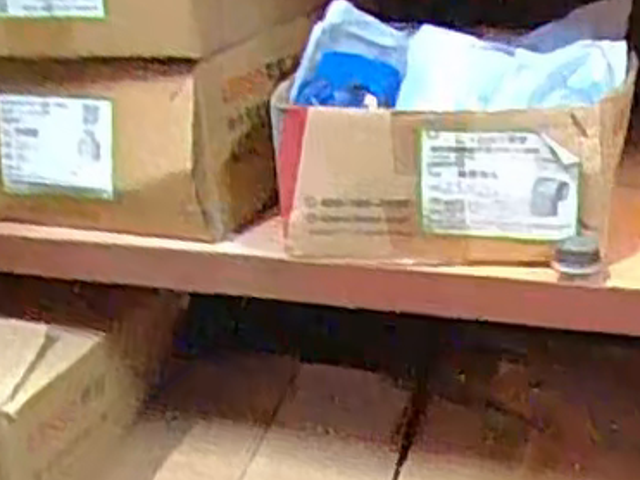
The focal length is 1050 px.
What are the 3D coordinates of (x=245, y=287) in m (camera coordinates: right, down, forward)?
(-0.046, 0.030, 0.661)

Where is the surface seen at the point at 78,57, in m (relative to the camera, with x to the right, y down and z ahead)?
(-0.148, -0.112, 0.658)

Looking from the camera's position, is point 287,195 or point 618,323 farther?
point 287,195

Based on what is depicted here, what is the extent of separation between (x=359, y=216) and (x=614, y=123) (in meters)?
0.158

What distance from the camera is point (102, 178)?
68.2cm

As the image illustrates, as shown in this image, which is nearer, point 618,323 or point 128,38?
point 618,323

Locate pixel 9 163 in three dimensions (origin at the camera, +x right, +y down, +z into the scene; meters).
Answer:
(-0.206, -0.051, 0.713)

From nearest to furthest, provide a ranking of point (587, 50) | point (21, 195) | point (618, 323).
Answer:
point (618, 323) < point (587, 50) < point (21, 195)

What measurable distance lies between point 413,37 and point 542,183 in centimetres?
12.3

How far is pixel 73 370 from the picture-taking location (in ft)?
2.424

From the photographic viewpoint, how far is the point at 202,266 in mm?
669

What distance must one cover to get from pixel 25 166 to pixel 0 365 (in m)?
0.132

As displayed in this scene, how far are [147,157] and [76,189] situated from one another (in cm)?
5.9

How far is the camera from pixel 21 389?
0.696 metres

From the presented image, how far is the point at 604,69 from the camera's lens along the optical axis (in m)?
0.643

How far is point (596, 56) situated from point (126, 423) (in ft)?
1.444

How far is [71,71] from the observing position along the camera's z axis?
0.666 metres

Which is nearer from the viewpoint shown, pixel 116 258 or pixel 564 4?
pixel 116 258

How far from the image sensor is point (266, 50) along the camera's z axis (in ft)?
2.337

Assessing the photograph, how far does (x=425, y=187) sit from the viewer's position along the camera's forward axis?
607mm

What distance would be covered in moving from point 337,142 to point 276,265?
3.54 inches

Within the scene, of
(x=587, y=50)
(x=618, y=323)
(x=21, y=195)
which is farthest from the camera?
(x=21, y=195)

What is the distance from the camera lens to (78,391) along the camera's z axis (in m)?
0.753
